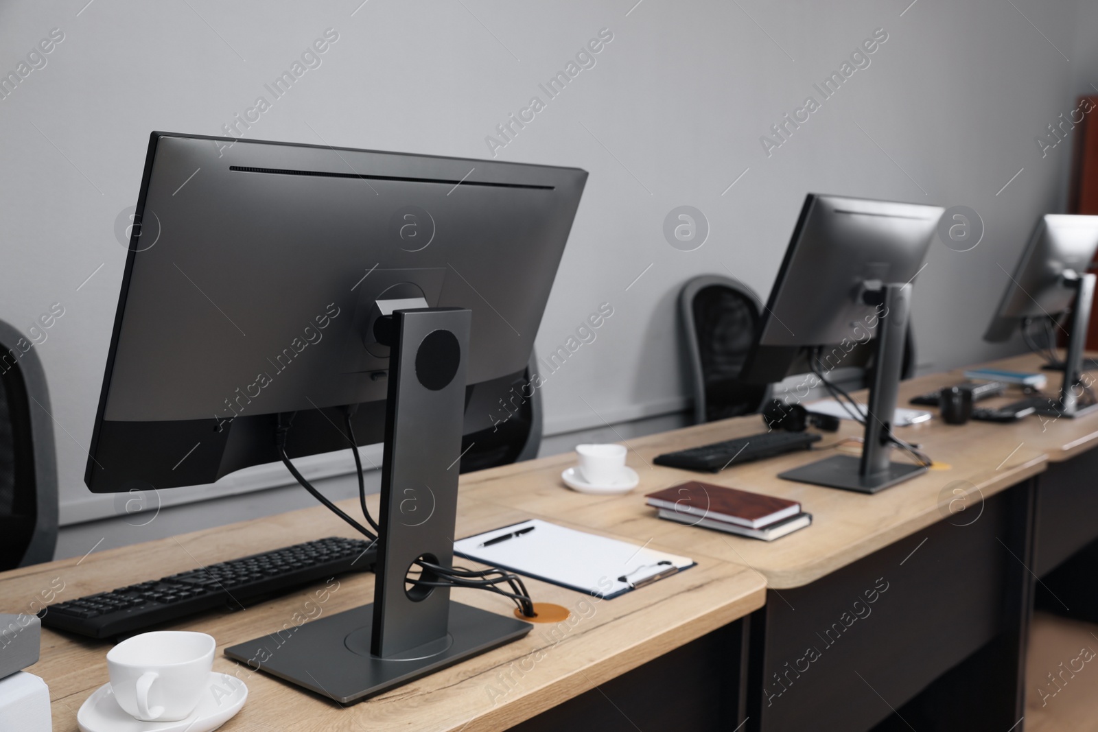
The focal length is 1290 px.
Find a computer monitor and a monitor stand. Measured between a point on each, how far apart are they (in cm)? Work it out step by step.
Computer monitor: pixel (331, 352), depth ≈ 115.5 cm
Monitor stand: pixel (403, 539), depth ≈ 112.8 cm
Gap in the image plane ≈ 17.7 cm
Depth gap = 115.5 - 112.8 = 2.7 cm
Straight-line distance = √(gap in the image plane² + depth gap²) = √(17.7² + 2.7²) = 17.9 cm
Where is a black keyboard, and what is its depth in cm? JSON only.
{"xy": [210, 589], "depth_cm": 123.4}
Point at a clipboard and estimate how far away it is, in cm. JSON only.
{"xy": [572, 559], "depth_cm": 139.4}
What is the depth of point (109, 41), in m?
1.839
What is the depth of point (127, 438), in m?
1.084
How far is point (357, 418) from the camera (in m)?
1.253
